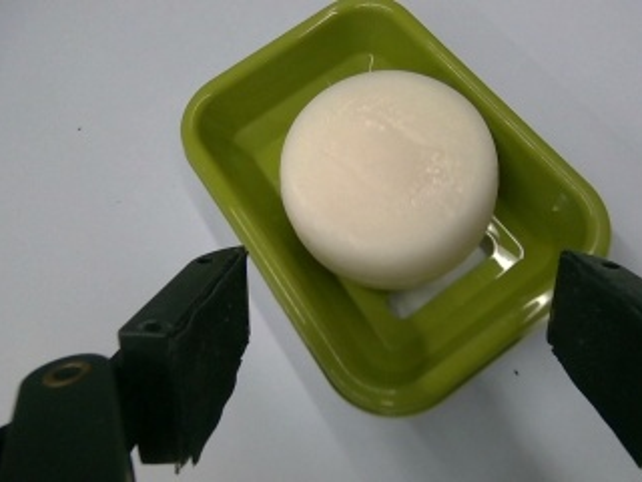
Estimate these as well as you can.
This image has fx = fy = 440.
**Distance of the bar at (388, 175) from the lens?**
12.0 centimeters.

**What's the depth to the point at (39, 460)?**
5.0 centimeters.

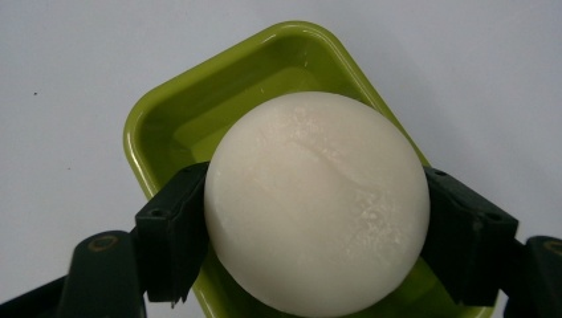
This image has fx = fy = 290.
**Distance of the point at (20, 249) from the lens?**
13.2 centimeters.

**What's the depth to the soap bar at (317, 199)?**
7.1 centimeters.

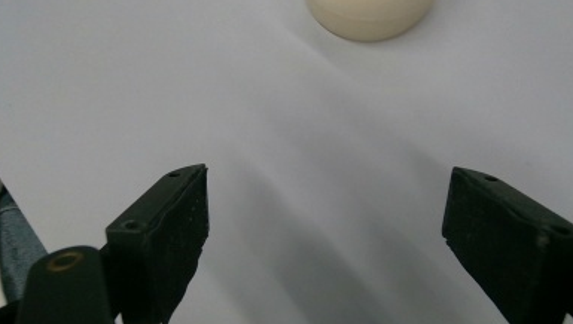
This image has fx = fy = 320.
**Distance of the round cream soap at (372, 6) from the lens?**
13.6 centimeters.

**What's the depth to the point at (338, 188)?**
13.4 centimeters.

